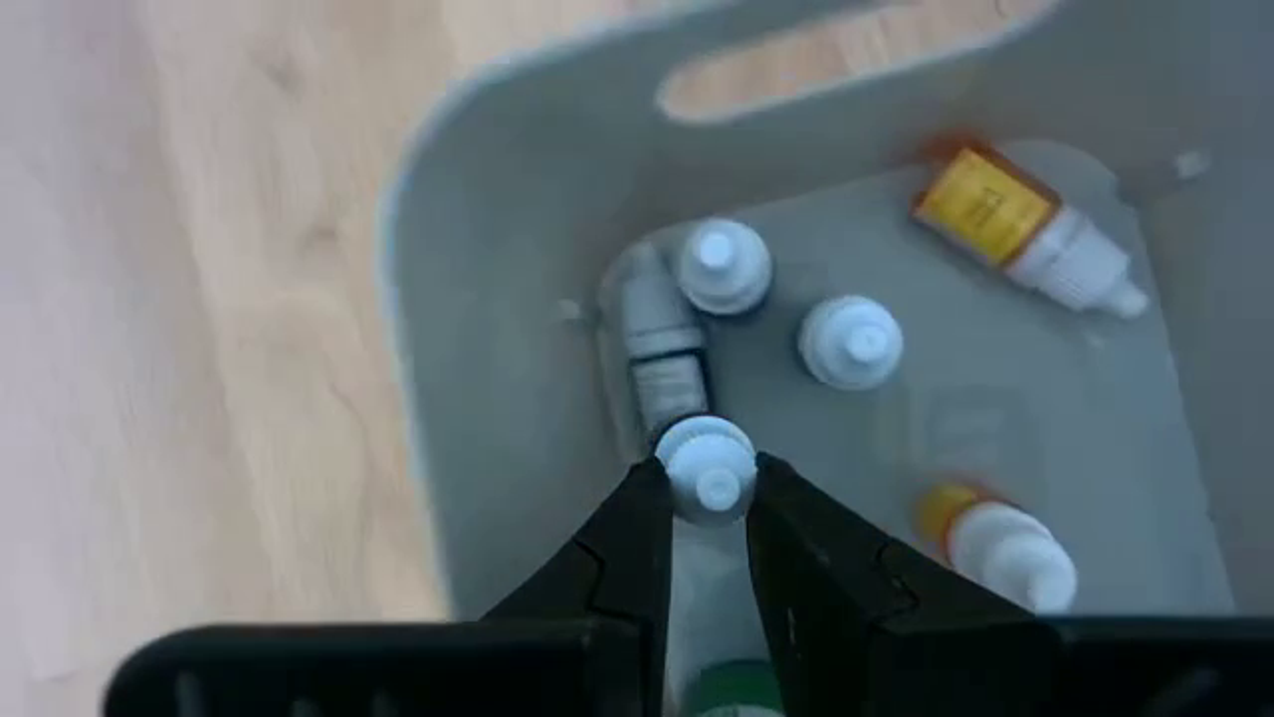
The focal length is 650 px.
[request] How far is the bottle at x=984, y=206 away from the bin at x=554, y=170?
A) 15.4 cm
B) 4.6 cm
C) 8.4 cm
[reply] C)
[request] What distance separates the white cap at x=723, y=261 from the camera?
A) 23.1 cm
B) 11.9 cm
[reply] B)
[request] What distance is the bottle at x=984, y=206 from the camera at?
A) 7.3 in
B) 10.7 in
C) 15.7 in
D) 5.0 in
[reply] D)
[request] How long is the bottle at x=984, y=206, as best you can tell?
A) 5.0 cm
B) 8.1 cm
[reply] A)
